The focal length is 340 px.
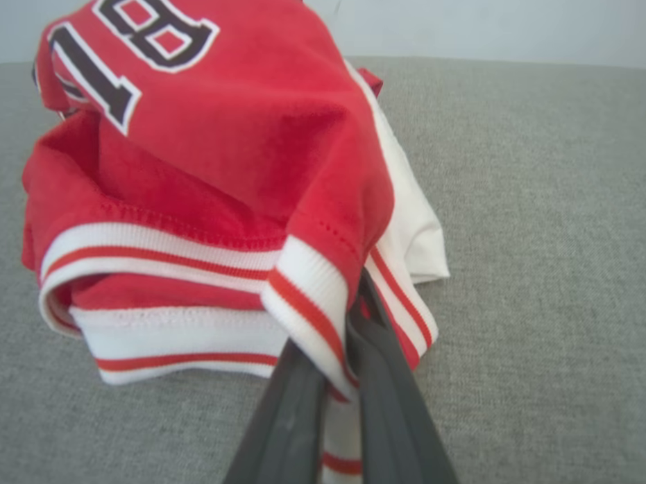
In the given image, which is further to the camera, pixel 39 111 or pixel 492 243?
pixel 39 111

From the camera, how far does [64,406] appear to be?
0.427 feet

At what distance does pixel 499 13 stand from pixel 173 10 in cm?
40.7

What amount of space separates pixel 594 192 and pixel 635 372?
93 mm

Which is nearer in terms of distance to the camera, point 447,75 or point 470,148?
point 470,148

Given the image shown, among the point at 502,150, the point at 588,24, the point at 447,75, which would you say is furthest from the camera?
the point at 588,24

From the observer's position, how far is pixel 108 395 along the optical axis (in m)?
0.130

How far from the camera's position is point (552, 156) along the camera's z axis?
181mm

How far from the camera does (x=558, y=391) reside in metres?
0.112

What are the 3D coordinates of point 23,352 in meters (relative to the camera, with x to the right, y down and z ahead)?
(-0.121, 0.045, 0.144)

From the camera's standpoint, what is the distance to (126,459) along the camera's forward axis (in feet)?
0.388

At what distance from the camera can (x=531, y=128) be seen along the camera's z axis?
0.654ft

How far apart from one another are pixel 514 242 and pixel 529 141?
0.270 feet

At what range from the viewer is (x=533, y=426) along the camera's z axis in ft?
0.352

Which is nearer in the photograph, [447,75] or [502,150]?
[502,150]

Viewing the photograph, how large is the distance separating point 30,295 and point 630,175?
11.99 inches

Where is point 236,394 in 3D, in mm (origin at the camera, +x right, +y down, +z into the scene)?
(-31, 55, 125)

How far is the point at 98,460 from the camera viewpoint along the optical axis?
0.119 metres

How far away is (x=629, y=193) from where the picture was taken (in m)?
0.160

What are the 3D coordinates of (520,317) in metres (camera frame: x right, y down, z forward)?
(0.078, 0.030, 0.127)

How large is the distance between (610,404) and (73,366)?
199 millimetres

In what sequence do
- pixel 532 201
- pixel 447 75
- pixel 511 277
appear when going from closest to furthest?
pixel 511 277, pixel 532 201, pixel 447 75

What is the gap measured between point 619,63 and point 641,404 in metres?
0.459
